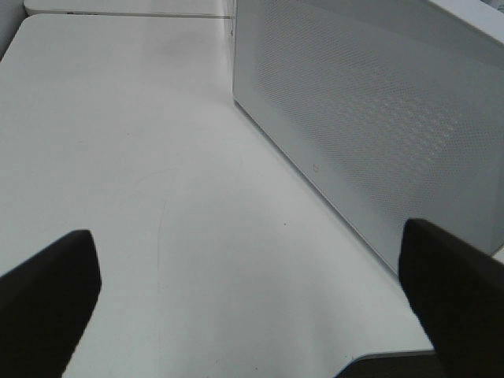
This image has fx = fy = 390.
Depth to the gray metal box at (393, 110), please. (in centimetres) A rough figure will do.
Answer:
Approximately 31 centimetres.
